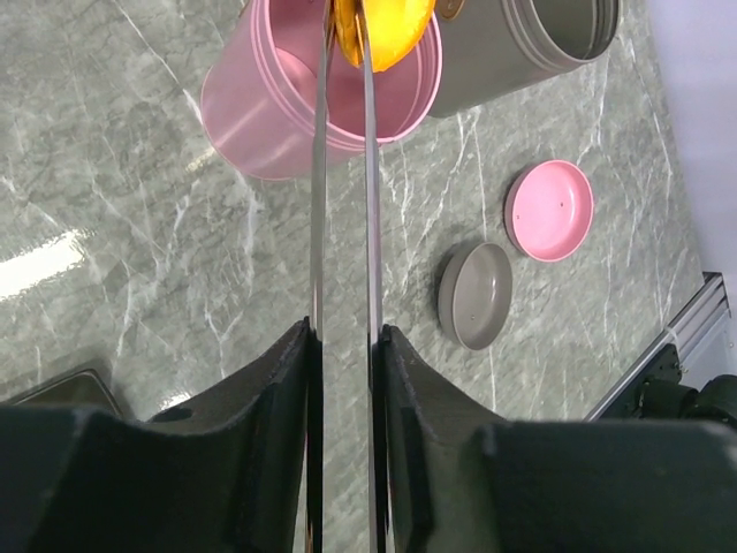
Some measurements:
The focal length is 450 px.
Could you estimate how far the spot at [685, 537] is from the camera?
A. 1.1 inches
B. 2.3 inches
C. 4.7 inches
=> A. 1.1 inches
Which one is less deep in the scene, the spot at [481, 50] or the spot at [655, 464]?
A. the spot at [481, 50]
B. the spot at [655, 464]
=> B. the spot at [655, 464]
Tell me the distance from the viewpoint to the spot at [697, 157].
A. 15.5 inches
B. 26.9 inches
C. 46.9 inches
=> B. 26.9 inches
Give the depth of the spot at [309, 403] relative to the camera.
A. 11.0 inches
B. 7.4 inches
C. 16.2 inches
D. 5.0 inches
=> D. 5.0 inches
For this image, is the spot at [521, 301] less than 40 inches away from the camera?
A. No
B. Yes
=> B. Yes
is the spot at [31, 235] closer than 5.3 inches to the camera
A. Yes
B. No
=> B. No
